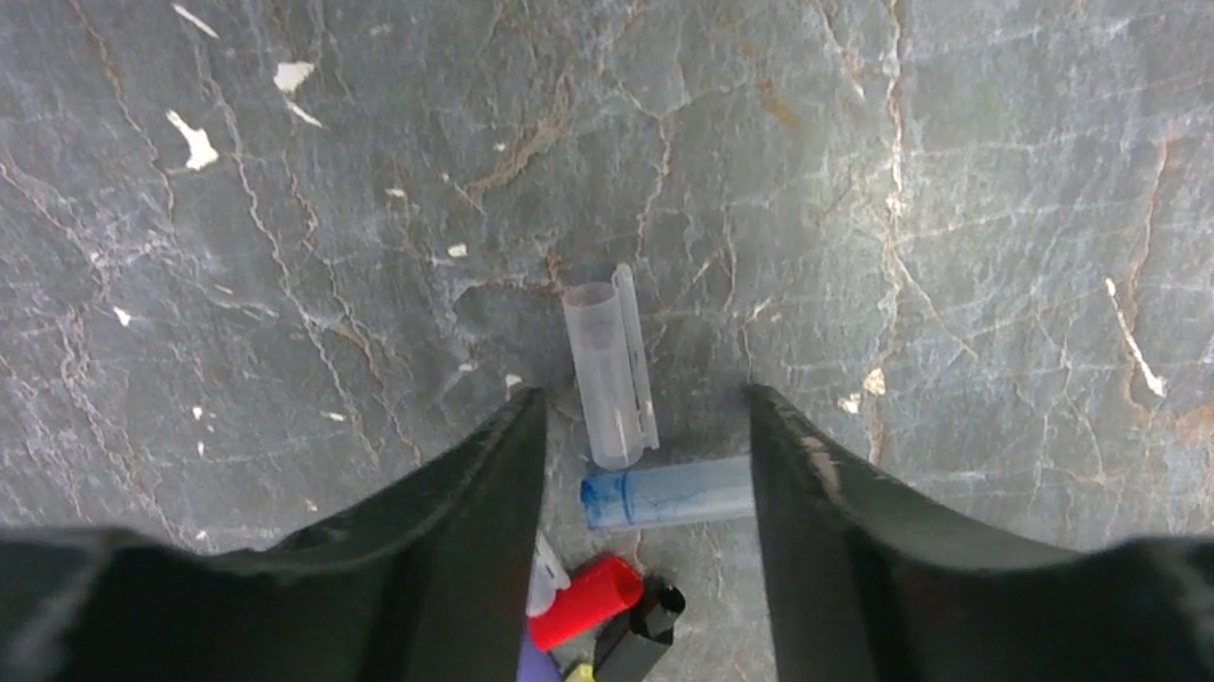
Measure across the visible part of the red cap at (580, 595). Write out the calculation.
Actual span ~ 1.3 cm
Edge pixels: (572, 580), (595, 625)
Span in the image = sqrt((595 - 572)**2 + (625 - 580)**2) = 51 px
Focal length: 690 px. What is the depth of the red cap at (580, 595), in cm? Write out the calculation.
Distance from the camera = focal length * actual span / span in the image = 690 * 1.3 / 51 = 17.6 cm
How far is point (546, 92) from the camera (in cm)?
12.3
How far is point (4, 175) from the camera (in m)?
0.13
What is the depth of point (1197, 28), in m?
0.12
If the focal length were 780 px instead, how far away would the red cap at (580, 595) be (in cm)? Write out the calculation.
Distance from the camera = focal length * actual span / span in the image = 780 * 1.3 / 51 = 19.9 cm
